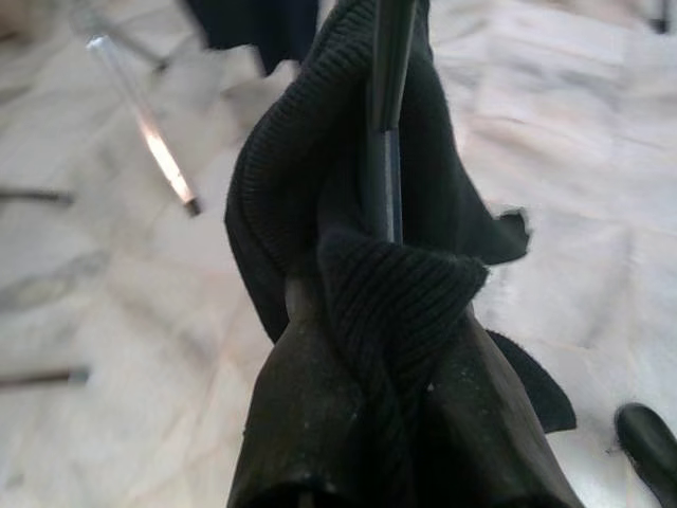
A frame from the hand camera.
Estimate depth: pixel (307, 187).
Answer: 9.8 centimeters.
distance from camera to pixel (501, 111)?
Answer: 87.2 centimeters.
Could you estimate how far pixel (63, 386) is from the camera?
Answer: 77.5 centimeters.
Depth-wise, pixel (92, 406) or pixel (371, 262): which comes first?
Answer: Pixel (371, 262).
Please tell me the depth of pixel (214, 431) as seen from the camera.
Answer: 70.9 centimeters.
